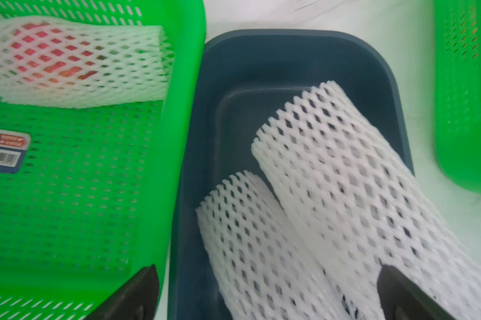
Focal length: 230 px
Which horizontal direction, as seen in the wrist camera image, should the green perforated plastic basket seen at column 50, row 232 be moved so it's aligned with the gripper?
right
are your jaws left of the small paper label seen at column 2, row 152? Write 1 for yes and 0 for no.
0
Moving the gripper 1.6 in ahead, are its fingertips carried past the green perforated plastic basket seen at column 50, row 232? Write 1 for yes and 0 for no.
0
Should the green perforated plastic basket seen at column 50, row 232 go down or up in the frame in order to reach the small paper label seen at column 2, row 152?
up
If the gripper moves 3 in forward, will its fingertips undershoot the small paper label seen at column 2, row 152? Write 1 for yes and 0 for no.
1
